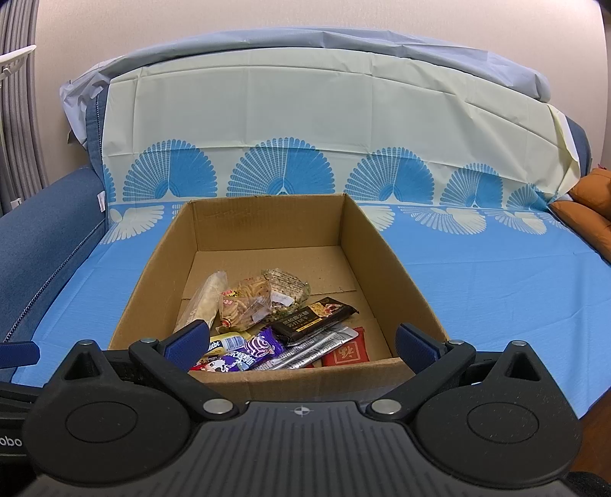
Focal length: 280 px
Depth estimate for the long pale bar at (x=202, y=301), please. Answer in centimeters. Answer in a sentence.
From where the picture was taken, the long pale bar at (x=202, y=301) is about 33.7 cm away.

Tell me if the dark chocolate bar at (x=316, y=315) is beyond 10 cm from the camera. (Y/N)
Y

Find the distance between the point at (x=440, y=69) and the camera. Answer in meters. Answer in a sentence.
The z-distance from the camera to the point at (x=440, y=69) is 0.639 m.

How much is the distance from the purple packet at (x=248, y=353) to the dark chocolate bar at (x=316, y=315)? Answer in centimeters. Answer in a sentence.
The purple packet at (x=248, y=353) and the dark chocolate bar at (x=316, y=315) sit about 9.8 cm from each other.

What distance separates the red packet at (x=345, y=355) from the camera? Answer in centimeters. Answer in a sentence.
The camera sees the red packet at (x=345, y=355) at a depth of 30.2 cm.

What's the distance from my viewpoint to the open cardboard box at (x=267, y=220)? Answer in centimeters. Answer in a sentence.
The z-distance from the camera to the open cardboard box at (x=267, y=220) is 48.9 cm.

